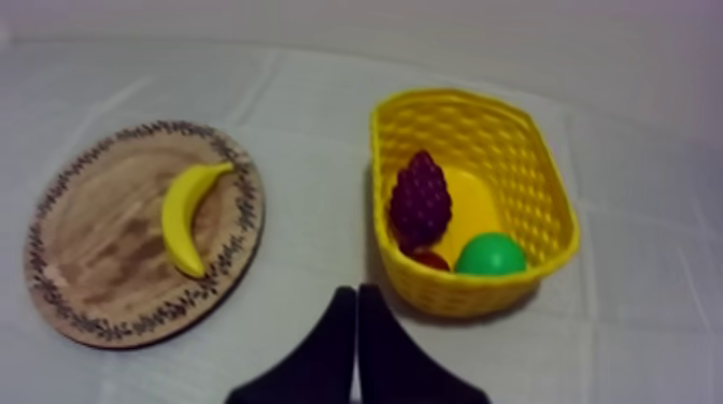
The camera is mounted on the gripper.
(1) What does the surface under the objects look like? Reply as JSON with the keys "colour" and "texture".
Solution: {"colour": "pale grey or white", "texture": "mostly smooth with faint creases"}
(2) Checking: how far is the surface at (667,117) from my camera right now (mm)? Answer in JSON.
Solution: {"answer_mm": 599}
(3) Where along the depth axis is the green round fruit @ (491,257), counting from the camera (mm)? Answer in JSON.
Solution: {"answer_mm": 355}
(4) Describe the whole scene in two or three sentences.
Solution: A yellow banana lies on a round wooden board with a dark decorative border on the left. To the right is a yellow woven-style basket holding a purple bunch of grapes, a round green object and a partly hidden red object. The dark tips of a gripper show at the bottom edge.
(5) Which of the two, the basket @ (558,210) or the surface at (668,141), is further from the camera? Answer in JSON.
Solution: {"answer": "surface at (668,141)"}
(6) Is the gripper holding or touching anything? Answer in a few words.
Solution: No, nothing.
